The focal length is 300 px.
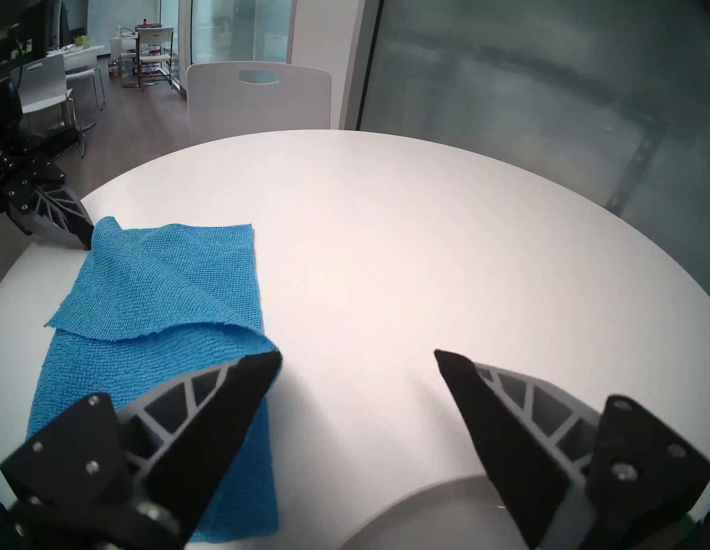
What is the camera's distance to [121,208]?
26.5 cm

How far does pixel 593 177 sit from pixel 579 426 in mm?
783

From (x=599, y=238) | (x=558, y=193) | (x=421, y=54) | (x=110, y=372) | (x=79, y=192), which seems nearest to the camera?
(x=110, y=372)

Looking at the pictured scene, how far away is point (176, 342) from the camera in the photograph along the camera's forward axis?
0.538ft

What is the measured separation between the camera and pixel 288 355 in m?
0.183

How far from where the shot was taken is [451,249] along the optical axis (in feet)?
1.005

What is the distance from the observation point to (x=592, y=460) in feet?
0.167

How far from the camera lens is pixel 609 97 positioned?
0.520m

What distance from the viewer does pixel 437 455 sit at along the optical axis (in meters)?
0.150

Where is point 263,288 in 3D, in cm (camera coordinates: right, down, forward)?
(-6.8, 0.9, 22.2)

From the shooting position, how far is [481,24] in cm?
68.5

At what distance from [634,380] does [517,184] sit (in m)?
0.401

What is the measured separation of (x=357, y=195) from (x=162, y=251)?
0.221 meters

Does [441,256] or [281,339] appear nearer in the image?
[281,339]

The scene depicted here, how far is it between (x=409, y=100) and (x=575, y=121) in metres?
0.542

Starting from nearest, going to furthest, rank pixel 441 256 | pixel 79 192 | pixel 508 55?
pixel 441 256, pixel 508 55, pixel 79 192

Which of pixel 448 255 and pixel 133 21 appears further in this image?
pixel 133 21

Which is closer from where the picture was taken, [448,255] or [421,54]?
[448,255]

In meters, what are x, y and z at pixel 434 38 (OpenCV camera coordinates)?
(0.237, -0.716, 0.811)

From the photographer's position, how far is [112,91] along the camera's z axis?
11.453 feet

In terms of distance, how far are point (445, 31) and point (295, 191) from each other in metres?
0.822

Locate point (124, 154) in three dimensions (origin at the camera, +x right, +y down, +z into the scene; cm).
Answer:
(-176.7, -92.5, 203.7)

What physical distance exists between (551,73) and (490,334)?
2.422 ft
